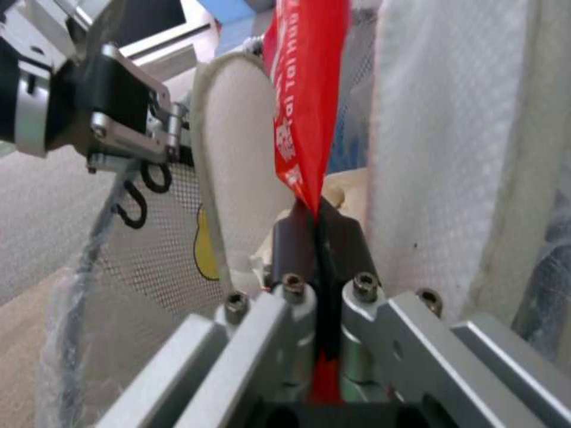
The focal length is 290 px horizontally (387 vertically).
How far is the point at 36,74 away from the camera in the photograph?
0.486 feet

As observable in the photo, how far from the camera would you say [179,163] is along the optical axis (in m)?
0.218

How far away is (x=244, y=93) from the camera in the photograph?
0.674ft

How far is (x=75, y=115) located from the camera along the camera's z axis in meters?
0.164

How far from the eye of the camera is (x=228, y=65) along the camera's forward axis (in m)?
0.207

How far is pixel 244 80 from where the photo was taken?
0.679ft

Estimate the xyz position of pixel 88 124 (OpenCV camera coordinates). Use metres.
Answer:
(-0.113, -0.038, 0.164)

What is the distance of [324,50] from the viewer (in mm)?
116

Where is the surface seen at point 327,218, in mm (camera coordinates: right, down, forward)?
(17, 2, 117)

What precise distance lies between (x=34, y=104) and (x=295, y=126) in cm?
14.2

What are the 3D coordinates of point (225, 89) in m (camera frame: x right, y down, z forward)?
(-0.042, -0.064, 0.198)

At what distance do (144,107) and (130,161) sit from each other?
30 mm

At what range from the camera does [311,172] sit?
11.6cm

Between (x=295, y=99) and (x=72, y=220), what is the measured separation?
113.0 centimetres

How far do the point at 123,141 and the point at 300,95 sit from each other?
12.0cm

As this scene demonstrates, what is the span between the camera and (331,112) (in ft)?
0.386

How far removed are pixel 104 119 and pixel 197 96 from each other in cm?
5.6
